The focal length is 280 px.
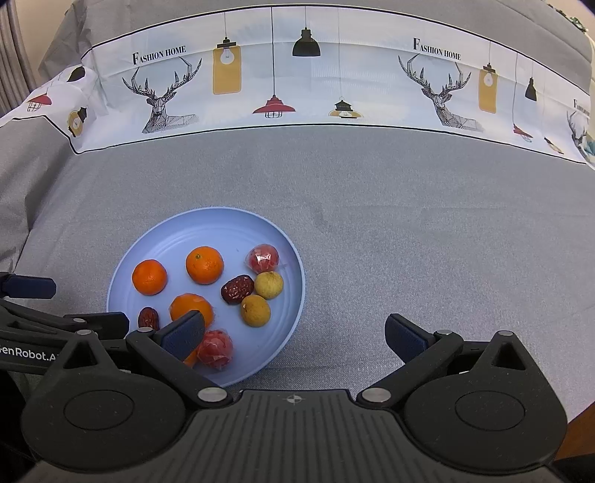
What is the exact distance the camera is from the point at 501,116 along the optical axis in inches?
19.87

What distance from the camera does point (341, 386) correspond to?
211mm

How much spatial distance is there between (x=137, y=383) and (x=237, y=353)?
0.179 m

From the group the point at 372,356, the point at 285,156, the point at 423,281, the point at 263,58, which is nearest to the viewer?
the point at 372,356

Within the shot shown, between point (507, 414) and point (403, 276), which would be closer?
point (507, 414)

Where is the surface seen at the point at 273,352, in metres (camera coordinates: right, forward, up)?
(-0.018, 0.214, -0.083)

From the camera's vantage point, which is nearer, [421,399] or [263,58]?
[421,399]

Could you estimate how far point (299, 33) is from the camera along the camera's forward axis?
44.5cm

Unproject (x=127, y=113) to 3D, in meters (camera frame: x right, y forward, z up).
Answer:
(-0.391, 0.505, 0.316)

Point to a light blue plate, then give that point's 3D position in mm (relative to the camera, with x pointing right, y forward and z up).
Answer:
(167, 238), at (-146, 296, 13)

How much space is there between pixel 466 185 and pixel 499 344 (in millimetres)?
377

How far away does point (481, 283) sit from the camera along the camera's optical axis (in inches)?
10.37

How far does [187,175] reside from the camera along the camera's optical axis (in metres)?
0.385

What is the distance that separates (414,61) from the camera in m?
0.469

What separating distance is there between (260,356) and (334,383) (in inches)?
2.63

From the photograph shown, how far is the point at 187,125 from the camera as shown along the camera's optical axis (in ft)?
1.565

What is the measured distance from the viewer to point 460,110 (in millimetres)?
502

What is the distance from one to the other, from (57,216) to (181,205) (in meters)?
0.251
